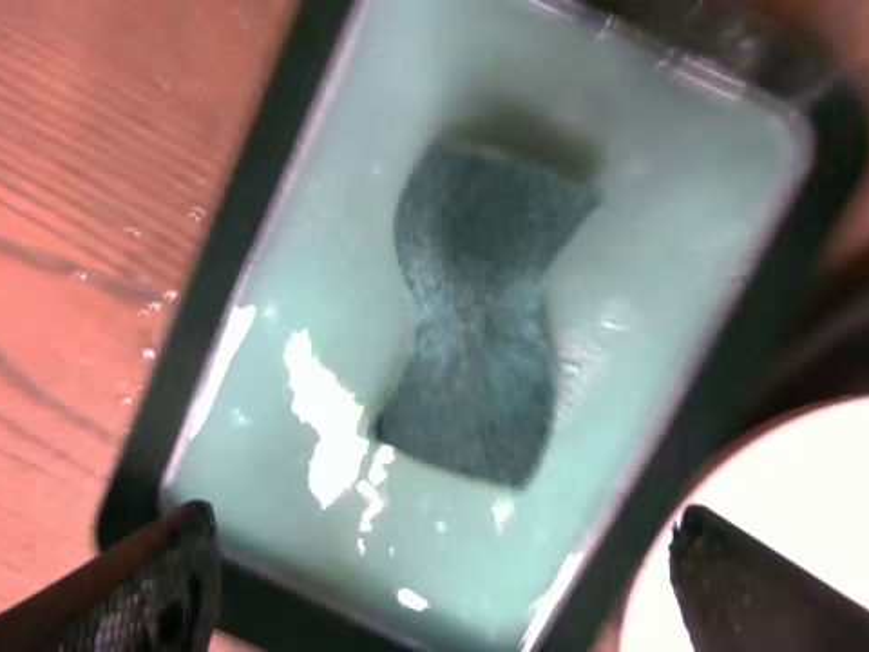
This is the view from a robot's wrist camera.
Prompt: Hey, is the black tray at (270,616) within 5 inches of your fingertips right now? (yes/no)
Response: no

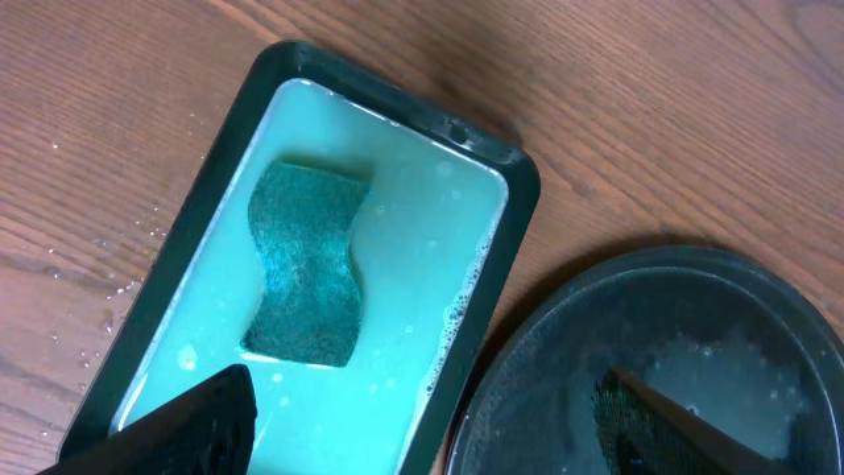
Prompt: Hey, is the dark green sponge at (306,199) within 3 inches of your fingertips right now? (yes/no)
Response: no

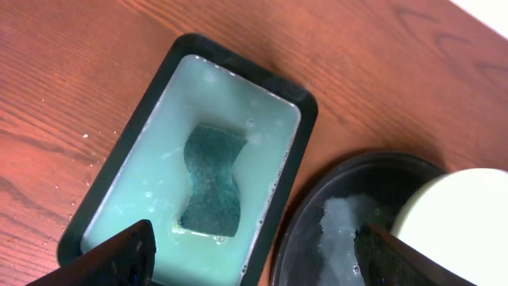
Prompt: Hey, is the dark green sponge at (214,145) within 3 inches of your fingertips right now? (yes/no)
Response: no

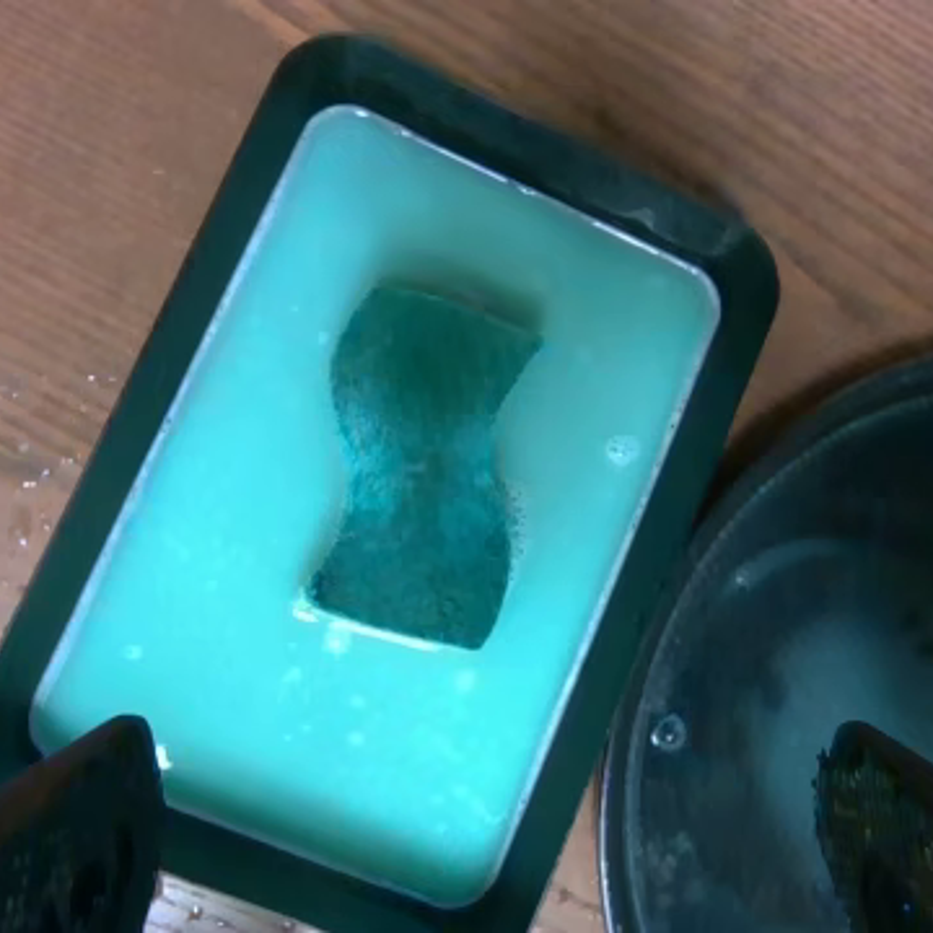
Prompt: Hey, is the dark green sponge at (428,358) within 15 inches of your fingertips right now? (yes/no)
Response: yes

